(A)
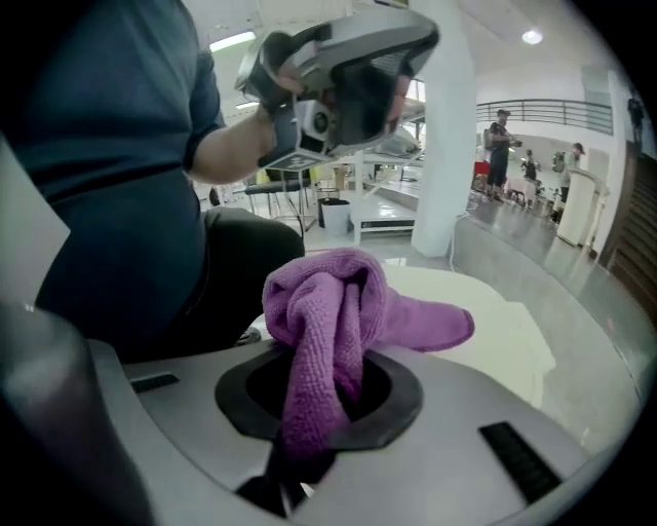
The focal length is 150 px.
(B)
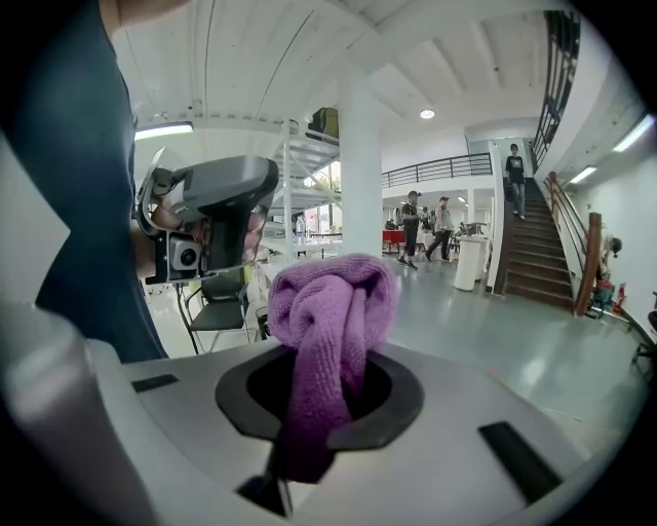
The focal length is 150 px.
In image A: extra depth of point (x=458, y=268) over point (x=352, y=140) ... 0.746 m
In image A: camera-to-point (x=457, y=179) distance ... 0.760 m
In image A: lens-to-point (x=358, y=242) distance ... 1.174 m
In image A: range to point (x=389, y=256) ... 1.038 m
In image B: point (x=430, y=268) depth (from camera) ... 3.057 m
